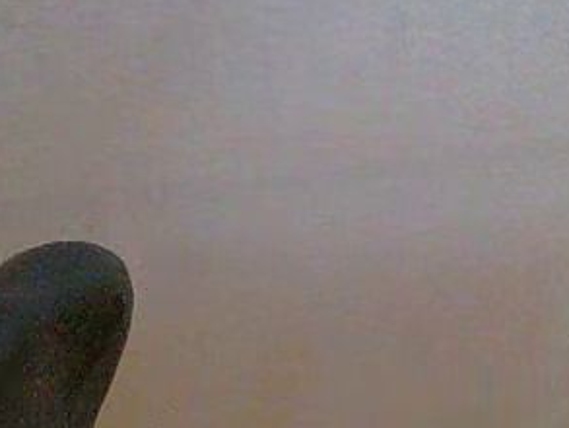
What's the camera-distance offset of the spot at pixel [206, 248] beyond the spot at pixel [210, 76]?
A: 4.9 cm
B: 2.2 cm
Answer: A
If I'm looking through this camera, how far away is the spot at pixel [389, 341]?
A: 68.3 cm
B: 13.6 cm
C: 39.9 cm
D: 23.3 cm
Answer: C
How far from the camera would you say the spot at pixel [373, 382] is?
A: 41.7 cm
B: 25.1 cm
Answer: A
